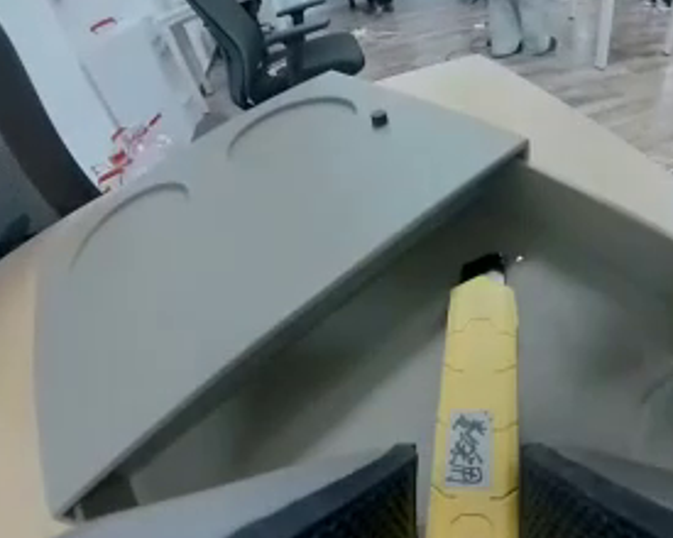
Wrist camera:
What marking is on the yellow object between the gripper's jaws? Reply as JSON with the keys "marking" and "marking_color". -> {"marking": "a pale rectangular label with dark printed characters", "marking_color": "dark on pale"}
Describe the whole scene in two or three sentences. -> A grey box with a partly open lid or cover sits on a light-coloured table, and a yellow tool is held between two dark gripper jaws in front of it. Behind the table are a dark office chair, a wood-look floor and someone's lower legs. Some red and white items are visible off to the left.
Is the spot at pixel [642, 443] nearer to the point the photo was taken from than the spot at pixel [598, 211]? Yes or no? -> Yes.
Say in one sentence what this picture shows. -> A gripper holds a yellow tool with a black tip over an open grey box on a table, with office chairs in the background.
